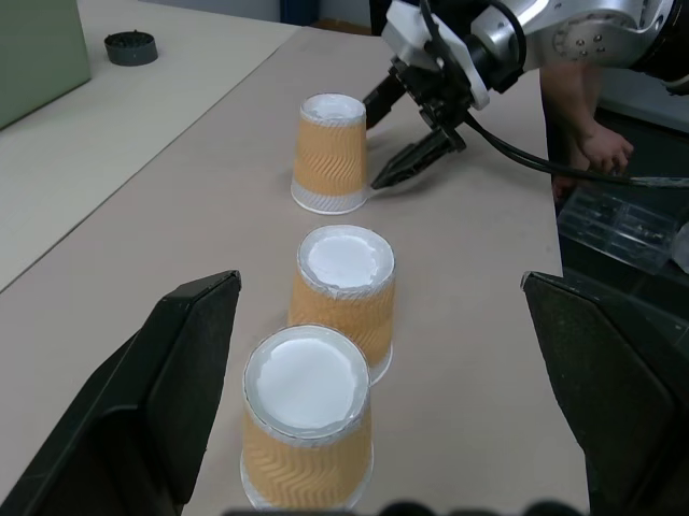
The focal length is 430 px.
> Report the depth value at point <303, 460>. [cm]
16.6 cm
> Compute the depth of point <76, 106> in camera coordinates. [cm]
49.3 cm
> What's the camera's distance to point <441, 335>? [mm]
285 mm
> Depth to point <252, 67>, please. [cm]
59.5 cm
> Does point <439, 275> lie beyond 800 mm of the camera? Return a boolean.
false
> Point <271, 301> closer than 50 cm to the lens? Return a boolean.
true
